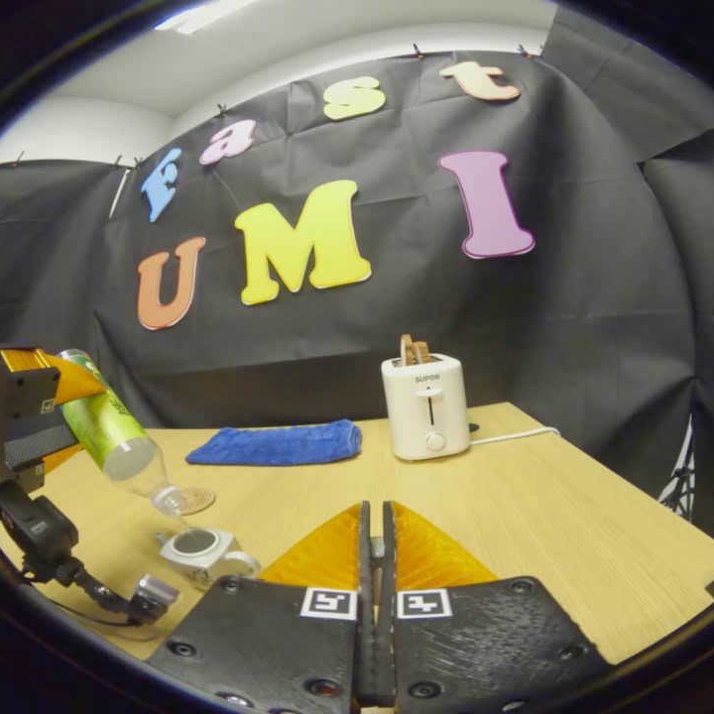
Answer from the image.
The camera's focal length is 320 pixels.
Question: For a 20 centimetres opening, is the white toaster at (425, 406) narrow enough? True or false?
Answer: true

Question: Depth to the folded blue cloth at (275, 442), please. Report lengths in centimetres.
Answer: Somewhere near 58.0 centimetres.

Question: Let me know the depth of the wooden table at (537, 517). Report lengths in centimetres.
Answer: 26.3 centimetres or so.

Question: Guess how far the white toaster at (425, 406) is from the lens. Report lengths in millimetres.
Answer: It's roughly 462 millimetres from the lens.

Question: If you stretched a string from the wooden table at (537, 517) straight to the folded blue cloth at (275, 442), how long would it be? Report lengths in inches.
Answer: Around 19.2 inches.

